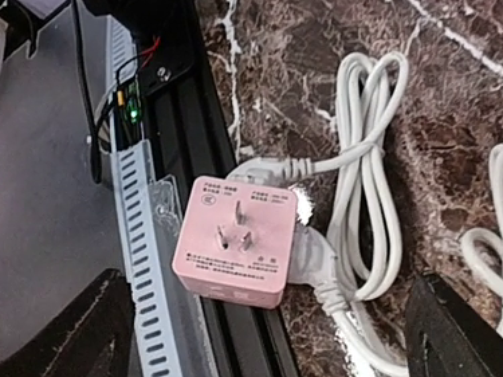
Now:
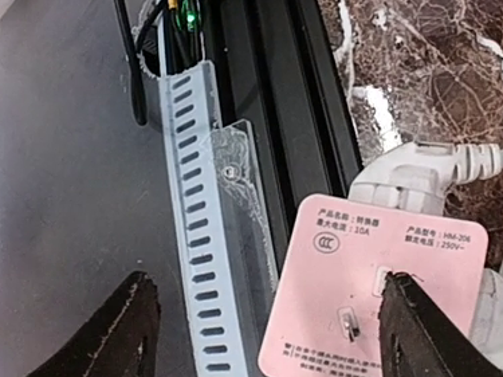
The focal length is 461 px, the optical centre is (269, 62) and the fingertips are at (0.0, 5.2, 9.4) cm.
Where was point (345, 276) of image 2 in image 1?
[219, 217]
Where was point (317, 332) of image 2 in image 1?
[204, 247]
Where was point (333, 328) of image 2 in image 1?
[213, 244]
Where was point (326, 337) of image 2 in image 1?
[210, 249]
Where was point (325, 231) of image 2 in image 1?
[207, 194]
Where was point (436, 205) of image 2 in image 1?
[271, 185]
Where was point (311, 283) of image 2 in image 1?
[201, 222]
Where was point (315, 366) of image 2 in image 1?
[204, 266]
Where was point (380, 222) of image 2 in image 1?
[237, 189]
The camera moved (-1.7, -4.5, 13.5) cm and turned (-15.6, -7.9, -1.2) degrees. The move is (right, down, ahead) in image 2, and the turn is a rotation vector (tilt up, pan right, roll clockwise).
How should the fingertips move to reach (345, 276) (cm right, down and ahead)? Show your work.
In image 1: (219, 217)
Lens distortion: significant, but it mostly cancels in the depth
Without the rotation = (219, 217) rotated by (15.6, 7.9, 1.2) degrees = (282, 85)
Parallax in y = 85 − 276 = -191 px
Pixels from centre = 85 − 62 = 23 px
Depth = (focal length × move down − pixels from centre × move ahead) / parallax = (461 × (-4.5) − 23 × 13.5) / (-191) = (-2074.5 − 310.5) / (-191) = -2385 / (-191) = 12.5 cm
Right of the camera ≈ 2.3 cm
Down from the camera ≈ 6.3 cm
From the fingertips = (right, down, depth) − fingertips = (2.3, 6.3, 12.5) − (0.0, 5.2, 9.4) = (2.3, 1.1, 3.1) cm
Between the fingers? no
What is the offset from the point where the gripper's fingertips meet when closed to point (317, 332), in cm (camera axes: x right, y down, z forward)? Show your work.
In image 1: (204, 247)
Lens distortion: significant, but it mostly cancels in the depth
Without the rotation = (204, 247) rotated by (15.6, 7.9, 1.2) degrees = (268, 111)
Parallax in y = 111 − 332 = -221 px
Pixels from centre = 111 − 62 = 49 px
Depth = (focal length × move down − pixels from centre × move ahead) / parallax = (461 × (-4.5) − 49 × 13.5) / (-221) = (-2074.5 − 661.5) / (-221) = -2736 / (-221) = 12.4 cm
Right of the camera ≈ 1.5 cm
Down from the camera ≈ 8.2 cm
From the fingertips = (right, down, depth) − fingertips = (1.5, 8.2, 12.4) − (0.0, 5.2, 9.4) = (1.5, 3.0, 3.0) cm
Between the fingers? no
